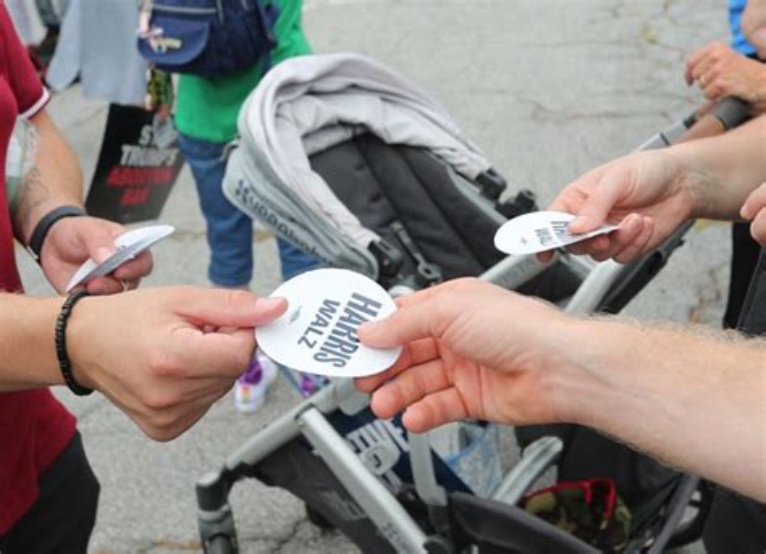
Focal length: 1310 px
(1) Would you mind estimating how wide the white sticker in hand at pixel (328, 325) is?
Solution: Roughly 106 millimeters.
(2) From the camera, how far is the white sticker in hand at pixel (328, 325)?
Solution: Estimated at 986 millimeters.
